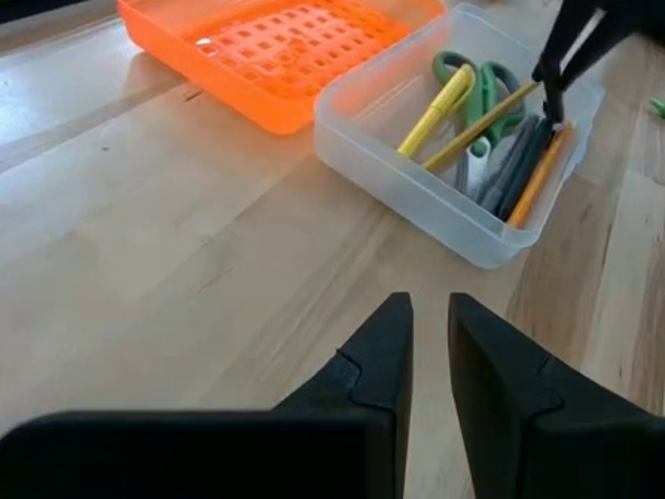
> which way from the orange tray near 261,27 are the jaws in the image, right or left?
right
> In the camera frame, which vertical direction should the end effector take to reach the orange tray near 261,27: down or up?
up
